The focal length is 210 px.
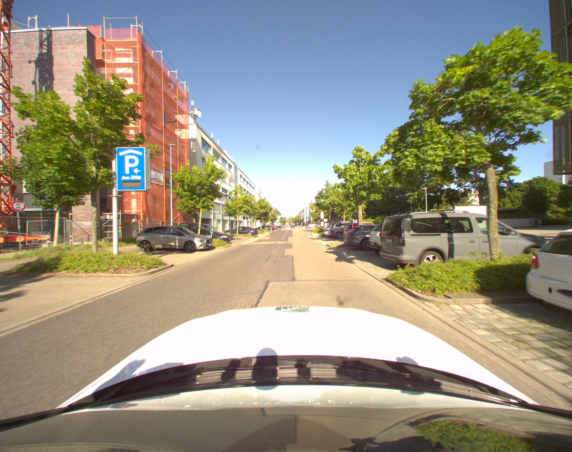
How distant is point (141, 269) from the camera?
24.5 ft

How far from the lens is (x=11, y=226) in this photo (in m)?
13.8

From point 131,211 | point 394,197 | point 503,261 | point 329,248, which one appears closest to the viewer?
point 503,261

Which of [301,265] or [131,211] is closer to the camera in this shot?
[301,265]

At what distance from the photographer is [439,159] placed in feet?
14.5

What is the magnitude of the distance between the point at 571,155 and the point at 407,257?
22068mm

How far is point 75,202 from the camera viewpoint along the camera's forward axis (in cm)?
1110

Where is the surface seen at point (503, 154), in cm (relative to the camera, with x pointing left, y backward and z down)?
(-595, -595, -194)

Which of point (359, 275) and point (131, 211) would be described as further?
point (131, 211)

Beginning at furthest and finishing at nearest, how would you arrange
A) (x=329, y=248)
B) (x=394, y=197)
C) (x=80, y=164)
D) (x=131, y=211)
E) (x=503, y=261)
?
(x=394, y=197)
(x=131, y=211)
(x=329, y=248)
(x=80, y=164)
(x=503, y=261)

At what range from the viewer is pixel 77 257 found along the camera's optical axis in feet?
23.6

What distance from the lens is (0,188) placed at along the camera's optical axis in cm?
1316

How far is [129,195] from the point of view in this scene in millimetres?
20764

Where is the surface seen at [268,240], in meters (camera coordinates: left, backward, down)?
(2.10, -21.08, 1.52)

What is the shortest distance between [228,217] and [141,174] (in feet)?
153

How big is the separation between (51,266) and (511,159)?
14108 millimetres

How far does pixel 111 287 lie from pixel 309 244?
41.0ft

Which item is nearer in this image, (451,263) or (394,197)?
(451,263)

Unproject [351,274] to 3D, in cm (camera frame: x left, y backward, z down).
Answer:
(-187, -647, 149)

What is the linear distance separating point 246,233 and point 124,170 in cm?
2021

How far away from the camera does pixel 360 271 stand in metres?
6.99

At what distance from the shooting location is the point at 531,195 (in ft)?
89.9

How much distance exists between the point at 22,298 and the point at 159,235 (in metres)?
8.37
